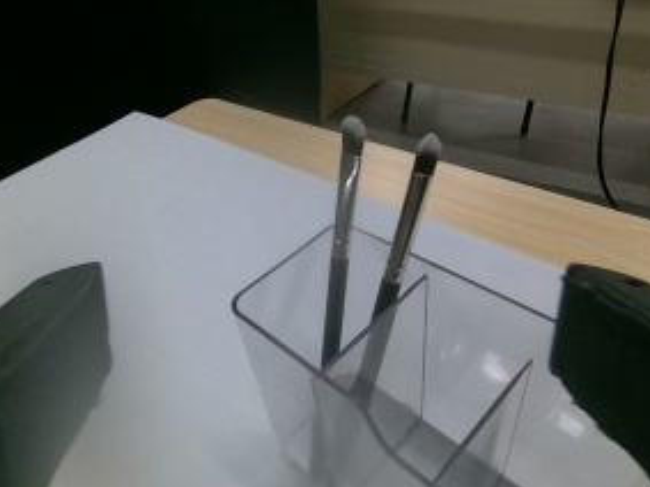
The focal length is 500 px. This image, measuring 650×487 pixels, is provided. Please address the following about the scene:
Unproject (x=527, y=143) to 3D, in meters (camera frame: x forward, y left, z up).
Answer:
(1.630, -0.632, 0.315)

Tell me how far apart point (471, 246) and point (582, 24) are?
110.9 centimetres

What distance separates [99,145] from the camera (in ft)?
1.687

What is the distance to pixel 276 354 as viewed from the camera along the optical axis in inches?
6.47

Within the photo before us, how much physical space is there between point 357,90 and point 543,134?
0.717 meters

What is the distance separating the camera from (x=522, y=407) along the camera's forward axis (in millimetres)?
180

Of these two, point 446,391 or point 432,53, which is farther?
point 432,53

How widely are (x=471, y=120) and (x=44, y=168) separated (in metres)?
1.557

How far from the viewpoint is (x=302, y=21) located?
4.087ft

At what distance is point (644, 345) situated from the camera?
0.256 ft

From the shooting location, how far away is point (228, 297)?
1.047 feet

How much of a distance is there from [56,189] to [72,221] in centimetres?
7.0

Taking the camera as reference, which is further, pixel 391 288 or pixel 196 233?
pixel 196 233

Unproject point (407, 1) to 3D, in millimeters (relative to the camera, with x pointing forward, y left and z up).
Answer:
(1401, -224, 667)

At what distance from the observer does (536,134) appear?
65.69 inches

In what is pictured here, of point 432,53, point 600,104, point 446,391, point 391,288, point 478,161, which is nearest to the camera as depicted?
point 391,288

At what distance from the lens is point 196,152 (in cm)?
47.5

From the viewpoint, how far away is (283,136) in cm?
52.6

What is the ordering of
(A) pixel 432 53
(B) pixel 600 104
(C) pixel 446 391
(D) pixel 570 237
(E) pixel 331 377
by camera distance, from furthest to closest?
(A) pixel 432 53 → (B) pixel 600 104 → (D) pixel 570 237 → (C) pixel 446 391 → (E) pixel 331 377

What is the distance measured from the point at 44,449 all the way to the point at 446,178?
403 mm

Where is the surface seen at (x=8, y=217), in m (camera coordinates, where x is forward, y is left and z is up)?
(0.425, 0.285, 0.024)

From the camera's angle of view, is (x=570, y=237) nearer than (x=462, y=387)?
No

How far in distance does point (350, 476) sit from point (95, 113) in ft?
2.813
